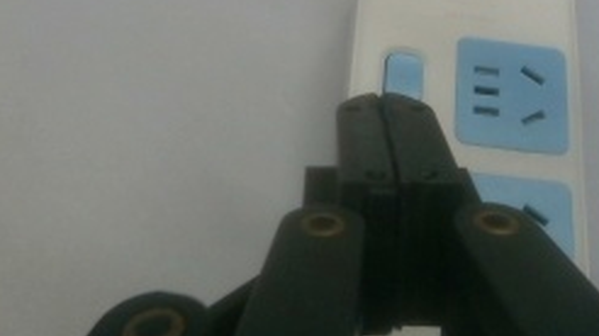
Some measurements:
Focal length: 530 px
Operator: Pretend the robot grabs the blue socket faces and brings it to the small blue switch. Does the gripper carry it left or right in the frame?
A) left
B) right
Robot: A
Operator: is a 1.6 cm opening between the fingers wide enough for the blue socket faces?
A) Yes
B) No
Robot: B
